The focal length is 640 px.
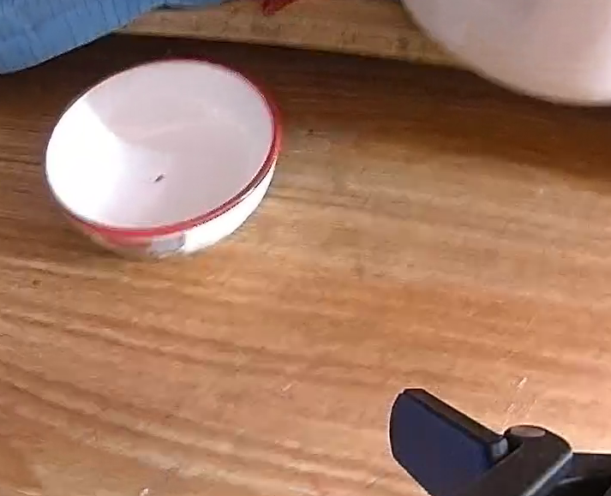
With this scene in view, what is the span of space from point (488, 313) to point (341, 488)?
80 mm

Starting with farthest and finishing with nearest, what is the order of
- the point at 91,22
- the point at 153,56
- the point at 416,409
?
the point at 153,56 → the point at 91,22 → the point at 416,409

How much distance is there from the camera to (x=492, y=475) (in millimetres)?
82

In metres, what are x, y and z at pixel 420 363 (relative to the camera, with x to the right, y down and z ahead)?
(0.039, 0.038, 0.210)

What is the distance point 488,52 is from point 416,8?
0.096 feet

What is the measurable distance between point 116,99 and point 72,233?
2.22 inches

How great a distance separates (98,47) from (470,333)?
22.9 cm

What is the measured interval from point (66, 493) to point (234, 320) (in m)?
0.08

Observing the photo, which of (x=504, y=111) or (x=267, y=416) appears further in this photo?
(x=504, y=111)

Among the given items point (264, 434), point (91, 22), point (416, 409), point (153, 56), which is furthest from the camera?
point (153, 56)

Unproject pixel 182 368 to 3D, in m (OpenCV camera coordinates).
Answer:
(-0.041, 0.041, 0.210)

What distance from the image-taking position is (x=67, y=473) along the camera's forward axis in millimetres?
188

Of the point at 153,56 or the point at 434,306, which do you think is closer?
the point at 434,306

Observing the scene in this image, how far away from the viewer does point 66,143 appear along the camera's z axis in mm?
226

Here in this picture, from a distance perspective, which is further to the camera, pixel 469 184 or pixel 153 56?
pixel 153 56

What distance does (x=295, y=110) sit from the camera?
0.28 meters

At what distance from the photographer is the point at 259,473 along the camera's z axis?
0.622 feet

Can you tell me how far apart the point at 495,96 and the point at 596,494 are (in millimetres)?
227

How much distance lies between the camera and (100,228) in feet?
0.65

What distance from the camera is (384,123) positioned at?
27.1 centimetres

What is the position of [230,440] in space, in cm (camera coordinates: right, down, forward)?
(-2.3, 6.1, 19.6)

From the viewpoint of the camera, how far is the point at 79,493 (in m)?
0.18

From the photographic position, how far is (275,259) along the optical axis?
0.23 meters
